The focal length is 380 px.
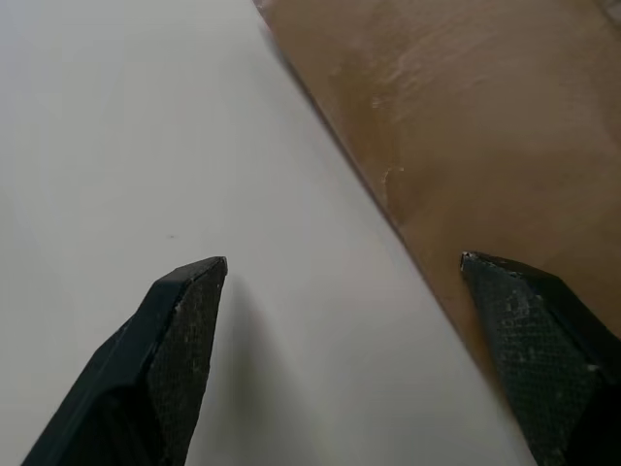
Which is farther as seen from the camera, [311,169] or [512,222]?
[311,169]

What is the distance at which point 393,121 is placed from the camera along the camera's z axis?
118 mm

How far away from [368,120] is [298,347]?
71 millimetres

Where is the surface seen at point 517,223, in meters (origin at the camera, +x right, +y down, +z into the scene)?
(0.055, -0.002, 0.097)

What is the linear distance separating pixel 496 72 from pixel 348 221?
6.1cm

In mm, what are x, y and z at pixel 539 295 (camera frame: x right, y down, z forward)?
(43, 12, 69)

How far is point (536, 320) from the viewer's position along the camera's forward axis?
0.229ft

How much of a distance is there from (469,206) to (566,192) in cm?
2.4

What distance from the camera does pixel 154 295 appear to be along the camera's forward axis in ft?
0.239

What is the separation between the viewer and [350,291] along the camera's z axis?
11.6 cm

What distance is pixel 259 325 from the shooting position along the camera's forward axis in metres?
0.115

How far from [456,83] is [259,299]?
8.8cm

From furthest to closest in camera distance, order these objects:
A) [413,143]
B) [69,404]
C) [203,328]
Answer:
[413,143] → [203,328] → [69,404]

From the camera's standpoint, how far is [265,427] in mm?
100

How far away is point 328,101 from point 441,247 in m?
0.059

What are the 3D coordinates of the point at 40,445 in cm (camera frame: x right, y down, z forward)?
(-3.7, 3.0, 5.4)

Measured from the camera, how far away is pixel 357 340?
11.1cm

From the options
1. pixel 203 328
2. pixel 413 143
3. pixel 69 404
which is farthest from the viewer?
pixel 413 143

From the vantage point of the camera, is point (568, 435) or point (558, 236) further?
point (558, 236)

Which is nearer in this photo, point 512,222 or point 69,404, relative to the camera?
point 69,404

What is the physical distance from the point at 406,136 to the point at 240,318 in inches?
2.95

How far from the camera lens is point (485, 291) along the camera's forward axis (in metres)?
0.087

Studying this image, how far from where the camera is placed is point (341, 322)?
11.4 cm
